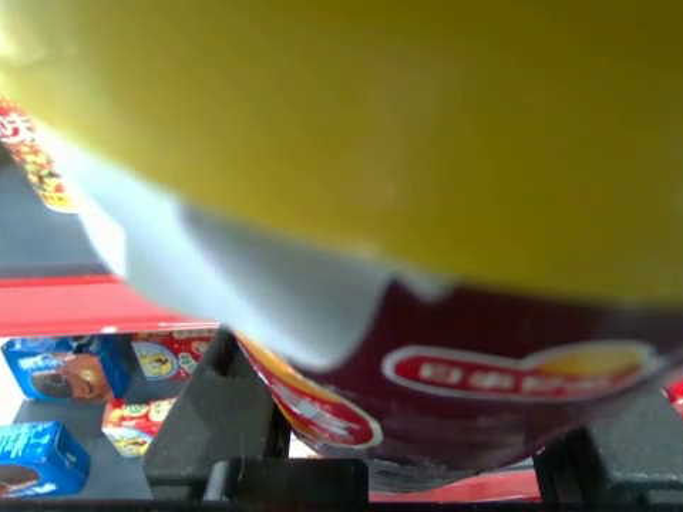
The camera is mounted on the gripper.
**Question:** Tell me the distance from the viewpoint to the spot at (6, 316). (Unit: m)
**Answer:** 0.312

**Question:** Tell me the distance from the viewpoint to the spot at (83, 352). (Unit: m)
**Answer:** 0.608

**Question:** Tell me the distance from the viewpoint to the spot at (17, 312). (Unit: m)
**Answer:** 0.313

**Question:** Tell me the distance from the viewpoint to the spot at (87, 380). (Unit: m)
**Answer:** 0.641

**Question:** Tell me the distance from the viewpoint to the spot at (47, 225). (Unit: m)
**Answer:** 0.349

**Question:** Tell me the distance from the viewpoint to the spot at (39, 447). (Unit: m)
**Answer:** 0.524

